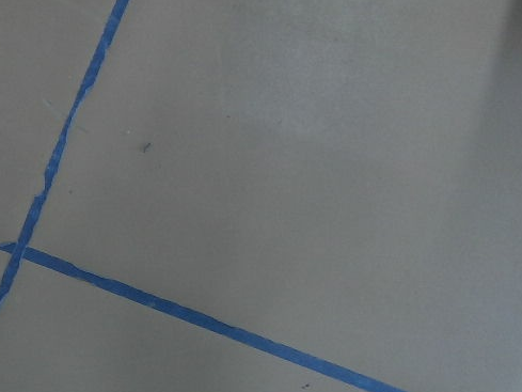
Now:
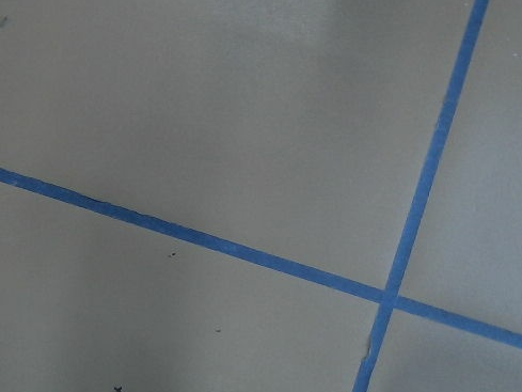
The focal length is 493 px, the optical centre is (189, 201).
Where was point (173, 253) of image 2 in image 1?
[307, 385]
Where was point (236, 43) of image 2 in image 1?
[373, 178]
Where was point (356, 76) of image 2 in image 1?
[491, 216]
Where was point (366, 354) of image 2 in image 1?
out of view
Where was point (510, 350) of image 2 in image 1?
out of view
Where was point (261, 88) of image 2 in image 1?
[397, 223]
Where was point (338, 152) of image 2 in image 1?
[474, 291]
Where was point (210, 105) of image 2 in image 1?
[347, 237]
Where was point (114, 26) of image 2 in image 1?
[254, 156]
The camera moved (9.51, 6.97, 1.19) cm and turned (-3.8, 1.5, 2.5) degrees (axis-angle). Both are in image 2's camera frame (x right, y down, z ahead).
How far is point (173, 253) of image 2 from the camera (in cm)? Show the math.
In image 1: (307, 385)
Lens distortion: small
With the camera's turn undone = (307, 385) rotated by (3.8, -1.5, -2.5) degrees = (298, 343)
Parallax in x = 298 - 173 = 125 px
Pixels from centre = 298 - 189 = 109 px
Depth = (focal length * move right - pixels from centre * move ahead) / parallax = (493 * 9.51 - 109 * 1.19) / 125 = (4688.43 - 129.71) / 125 = 4558.72 / 125 = 36.5 cm
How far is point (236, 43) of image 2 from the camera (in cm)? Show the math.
In image 1: (373, 178)
Lens distortion: small
With the camera's turn undone = (373, 178) rotated by (3.8, -1.5, -2.5) degrees = (358, 138)
Parallax in x = 358 - 236 = 122 px
Pixels from centre = 358 - 189 = 169 px
Depth = (focal length * move right - pixels from centre * move ahead) / parallax = (493 * 9.51 - 169 * 1.19) / 122 = (4688.43 - 201.11) / 122 = 4487.32 / 122 = 36.8 cm
